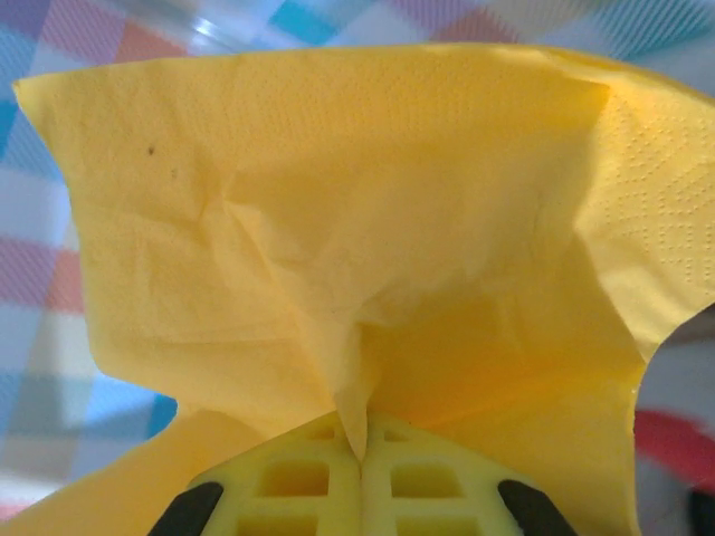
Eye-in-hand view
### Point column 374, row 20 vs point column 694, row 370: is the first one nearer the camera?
no

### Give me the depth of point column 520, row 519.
0.054 m

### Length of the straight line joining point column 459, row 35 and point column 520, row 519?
0.643 m

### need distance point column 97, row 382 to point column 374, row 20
0.648 m

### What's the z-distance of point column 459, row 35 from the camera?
0.582 m

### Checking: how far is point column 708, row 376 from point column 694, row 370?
0.011 m

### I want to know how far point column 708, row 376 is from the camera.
0.393 m

